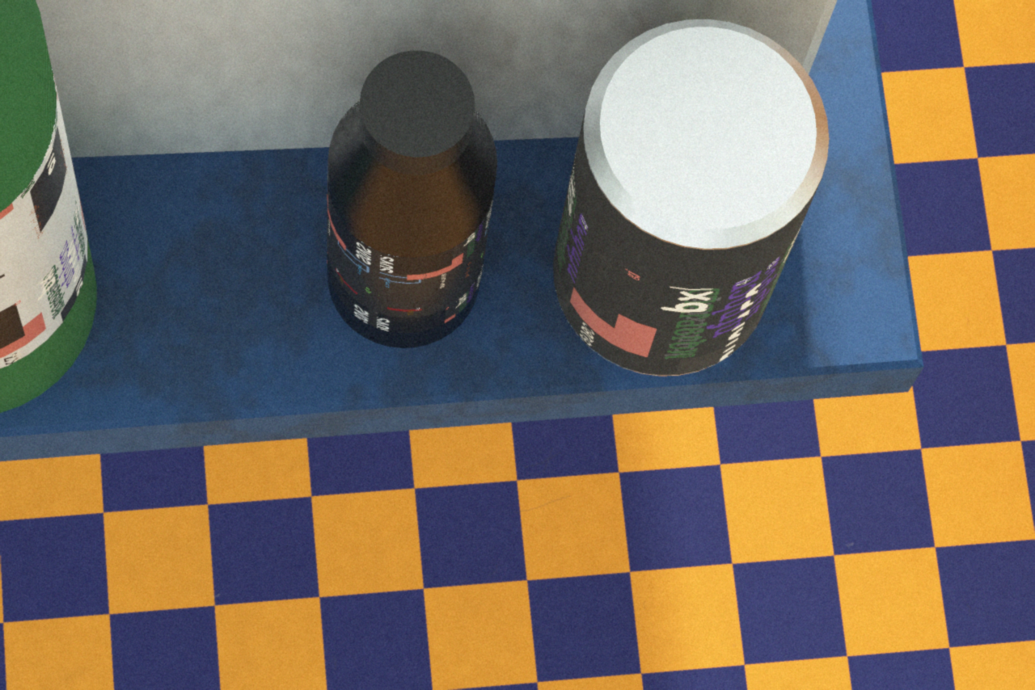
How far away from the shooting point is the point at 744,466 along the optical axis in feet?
5.627

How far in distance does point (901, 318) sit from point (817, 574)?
0.770 meters

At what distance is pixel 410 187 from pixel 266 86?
0.095 m

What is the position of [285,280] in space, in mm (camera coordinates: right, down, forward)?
(-70, -19, 934)

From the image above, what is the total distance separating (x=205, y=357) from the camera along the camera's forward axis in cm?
92.5

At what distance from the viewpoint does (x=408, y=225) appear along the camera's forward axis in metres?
0.834

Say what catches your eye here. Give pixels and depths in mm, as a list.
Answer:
- can [686,194]: 819 mm

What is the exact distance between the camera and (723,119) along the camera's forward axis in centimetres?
82.6

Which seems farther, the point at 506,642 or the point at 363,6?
the point at 506,642

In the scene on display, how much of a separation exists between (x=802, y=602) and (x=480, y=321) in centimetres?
79.2

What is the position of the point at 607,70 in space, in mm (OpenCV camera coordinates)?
(24, -74, 831)

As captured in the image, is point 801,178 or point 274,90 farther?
point 274,90

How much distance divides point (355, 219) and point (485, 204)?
0.036 meters

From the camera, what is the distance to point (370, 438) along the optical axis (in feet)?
5.601

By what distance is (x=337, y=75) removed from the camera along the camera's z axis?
0.895m

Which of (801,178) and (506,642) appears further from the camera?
(506,642)

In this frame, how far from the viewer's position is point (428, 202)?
827 millimetres

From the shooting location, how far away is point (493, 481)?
5.590 ft
